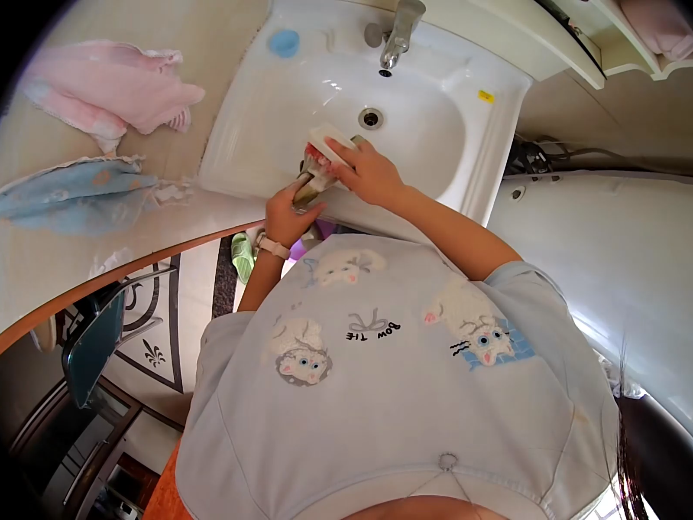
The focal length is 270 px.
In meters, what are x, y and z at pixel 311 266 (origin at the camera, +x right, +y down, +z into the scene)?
(-0.049, 0.009, 0.367)

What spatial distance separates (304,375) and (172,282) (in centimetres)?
160.5

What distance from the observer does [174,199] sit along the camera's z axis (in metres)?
0.395

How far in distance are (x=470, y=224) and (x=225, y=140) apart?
500mm

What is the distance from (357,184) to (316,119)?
0.305 m

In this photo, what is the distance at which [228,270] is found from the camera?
1351 mm

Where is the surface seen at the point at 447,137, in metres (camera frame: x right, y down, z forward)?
(0.215, -0.276, 0.512)

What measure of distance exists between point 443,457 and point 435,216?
0.942 ft

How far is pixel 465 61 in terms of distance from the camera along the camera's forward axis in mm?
421

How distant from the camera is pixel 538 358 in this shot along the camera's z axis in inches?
6.08

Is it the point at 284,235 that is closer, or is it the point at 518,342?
the point at 518,342

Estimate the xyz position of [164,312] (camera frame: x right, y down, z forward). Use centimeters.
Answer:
(-124.5, 32.8, 146.2)

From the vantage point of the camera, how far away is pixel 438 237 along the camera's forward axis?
32.9 cm

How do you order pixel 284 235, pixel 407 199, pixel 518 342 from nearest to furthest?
pixel 518 342, pixel 407 199, pixel 284 235

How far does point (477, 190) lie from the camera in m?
0.496

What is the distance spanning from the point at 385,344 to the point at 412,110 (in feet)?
1.791

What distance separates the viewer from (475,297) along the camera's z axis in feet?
0.692

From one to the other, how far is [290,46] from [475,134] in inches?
17.52

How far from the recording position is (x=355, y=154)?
371 millimetres

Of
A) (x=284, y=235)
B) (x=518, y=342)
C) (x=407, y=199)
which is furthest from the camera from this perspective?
(x=284, y=235)

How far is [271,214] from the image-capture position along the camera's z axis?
0.407 metres
